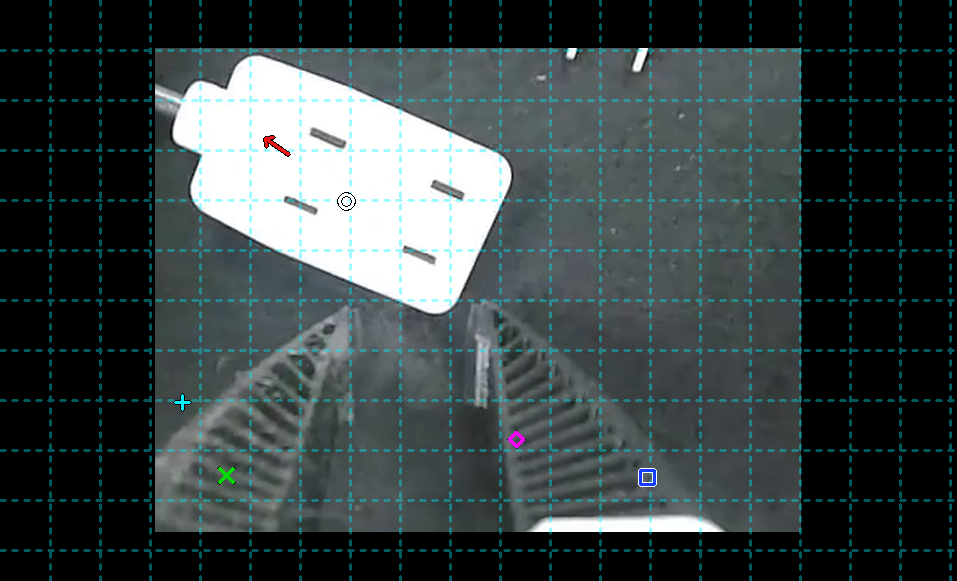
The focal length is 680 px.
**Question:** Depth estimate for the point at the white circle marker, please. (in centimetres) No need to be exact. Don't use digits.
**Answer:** Twelve centimetres

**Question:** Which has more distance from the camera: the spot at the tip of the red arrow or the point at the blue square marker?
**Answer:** The spot at the tip of the red arrow

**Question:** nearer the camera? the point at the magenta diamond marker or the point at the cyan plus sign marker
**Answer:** The point at the magenta diamond marker

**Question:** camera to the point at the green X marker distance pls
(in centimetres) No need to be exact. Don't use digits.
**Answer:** Nine centimetres

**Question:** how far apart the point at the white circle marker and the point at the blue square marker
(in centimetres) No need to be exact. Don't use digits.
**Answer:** Seven centimetres

